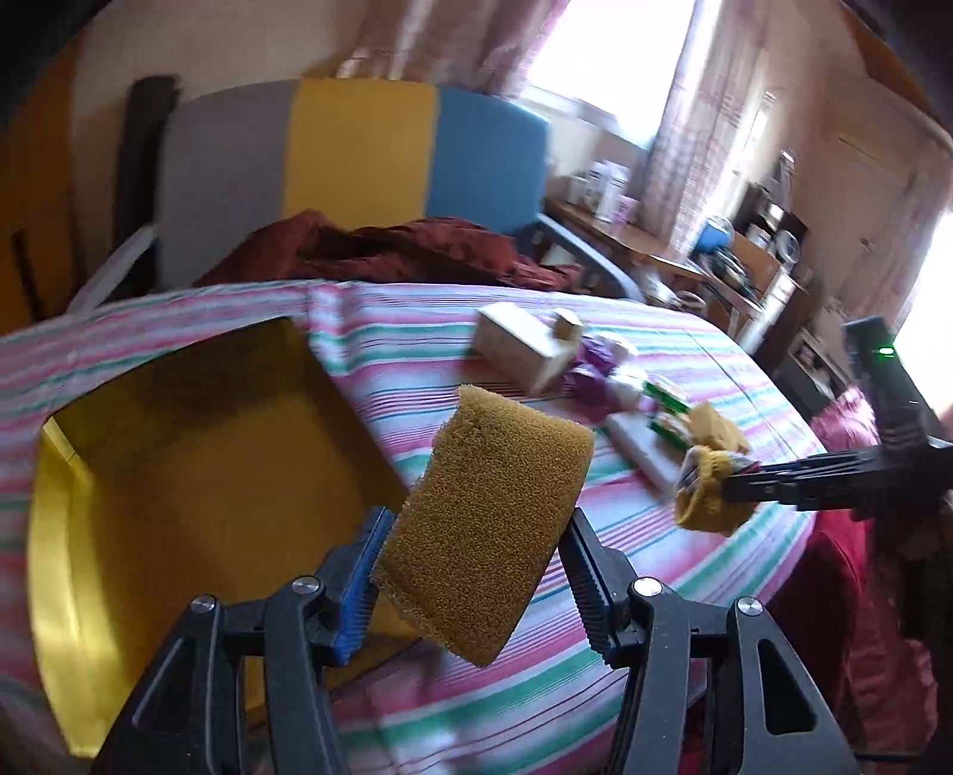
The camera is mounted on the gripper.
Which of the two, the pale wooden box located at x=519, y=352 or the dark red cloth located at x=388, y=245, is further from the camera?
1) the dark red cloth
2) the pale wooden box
1) the dark red cloth
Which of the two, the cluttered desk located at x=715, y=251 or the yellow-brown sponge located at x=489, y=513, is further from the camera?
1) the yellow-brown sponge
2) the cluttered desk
2) the cluttered desk
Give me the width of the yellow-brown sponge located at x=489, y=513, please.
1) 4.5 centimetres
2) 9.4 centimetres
1) 4.5 centimetres
